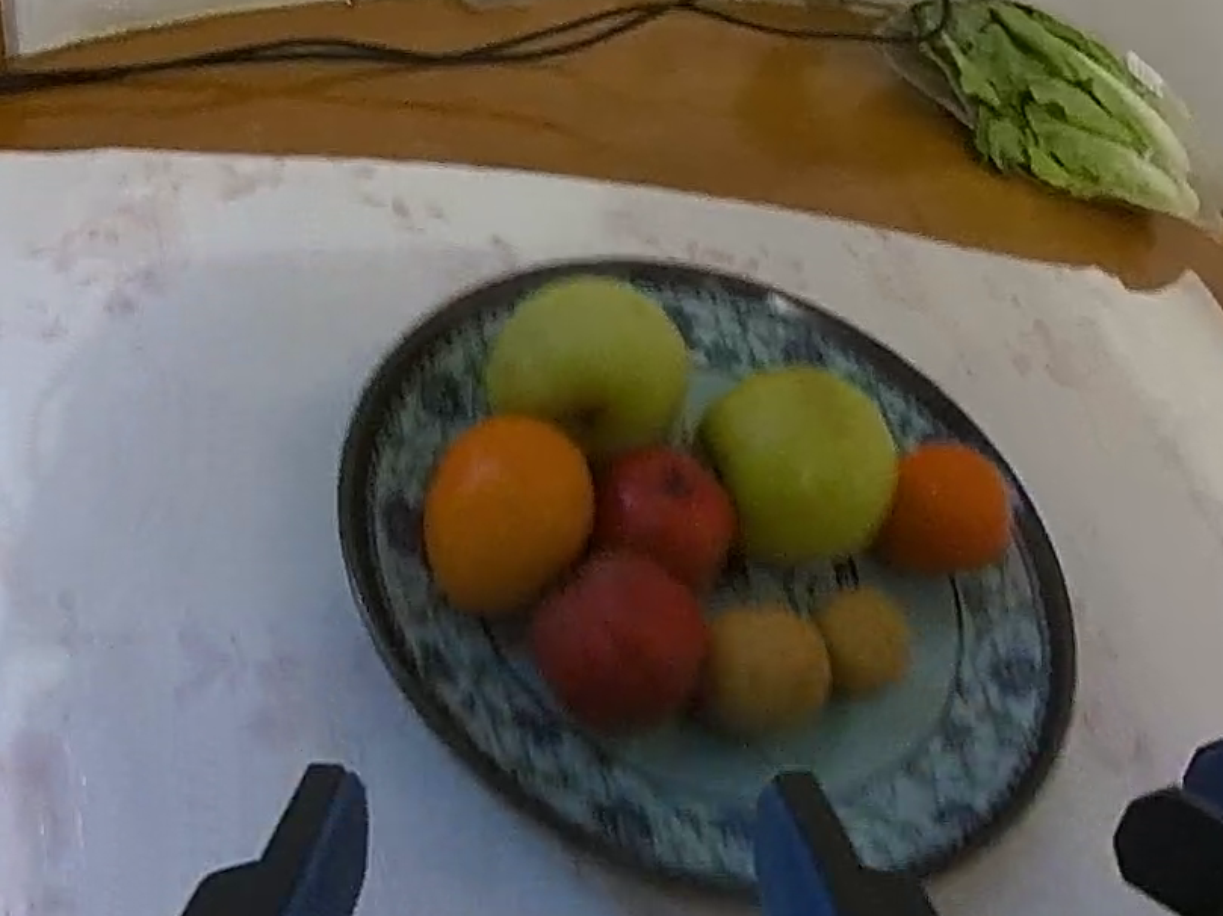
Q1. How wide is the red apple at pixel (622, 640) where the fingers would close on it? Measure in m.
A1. Approximately 0.031 meters

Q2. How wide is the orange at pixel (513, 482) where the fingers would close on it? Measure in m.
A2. Approximately 0.032 meters

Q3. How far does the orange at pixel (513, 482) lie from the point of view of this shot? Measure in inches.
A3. Approximately 6.8 inches

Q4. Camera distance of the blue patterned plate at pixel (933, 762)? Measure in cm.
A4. Approximately 18.7 centimeters

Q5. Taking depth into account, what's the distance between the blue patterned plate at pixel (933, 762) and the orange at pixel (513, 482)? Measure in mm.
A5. Approximately 108 millimeters

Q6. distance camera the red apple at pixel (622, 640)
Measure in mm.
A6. Approximately 157 millimeters

